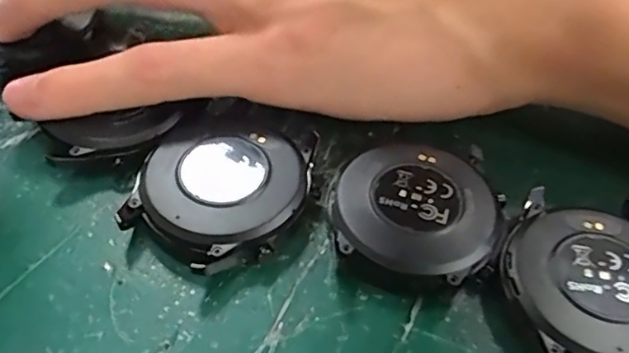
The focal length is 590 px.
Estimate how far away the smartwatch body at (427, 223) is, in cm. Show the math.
Opposite edges: (330, 218), (504, 219)
Actual size ≈ 4.6 cm
Size in the image = √((504 − 330)² + (219 − 218)²) = 174 px
Distance = focal length × actual size ÷ size in the image = 590 × 4.6 ÷ 174 = 15.6 cm
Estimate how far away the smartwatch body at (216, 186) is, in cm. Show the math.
Opposite edges: (272, 116), (187, 264)
Actual size ≈ 4.7 cm
Size in the image = √((272 − 187)² + (264 − 116)²) = 171 px
Distance = focal length × actual size ÷ size in the image = 590 × 4.7 ÷ 171 = 16.2 cm
